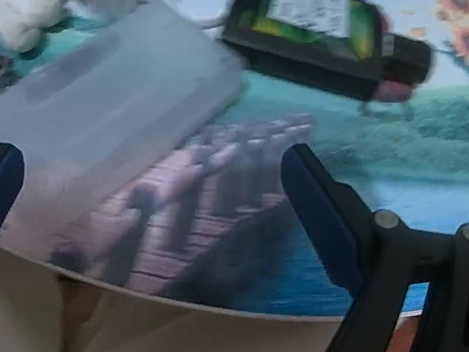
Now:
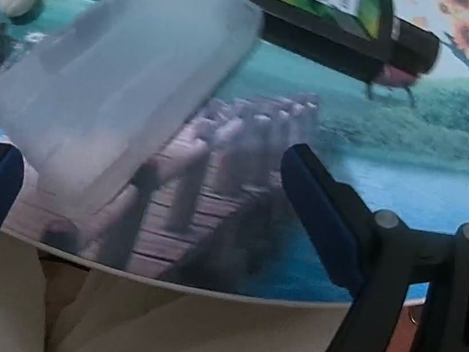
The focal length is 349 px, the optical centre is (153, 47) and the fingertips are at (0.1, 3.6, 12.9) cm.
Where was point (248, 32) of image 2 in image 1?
[234, 69]
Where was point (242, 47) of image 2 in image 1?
[230, 82]
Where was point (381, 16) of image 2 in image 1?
[373, 34]
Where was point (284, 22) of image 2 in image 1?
[271, 55]
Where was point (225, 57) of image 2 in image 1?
[213, 90]
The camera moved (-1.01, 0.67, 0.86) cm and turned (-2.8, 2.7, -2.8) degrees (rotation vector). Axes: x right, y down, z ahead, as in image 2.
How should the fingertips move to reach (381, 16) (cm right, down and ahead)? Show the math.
Match in image 1: (373, 34)
Lens distortion: too large to triangulate
Depth ≈ 15.0 cm
Right of the camera ≈ 11.7 cm
Down from the camera ≈ -1.6 cm
Offset = (right, down, depth) − fingertips = (11.7, -1.6, 15.0) − (0.1, 3.6, 12.9) = (11.6, -5.2, 2.1) cm
Is that point where the fingertips would close? no
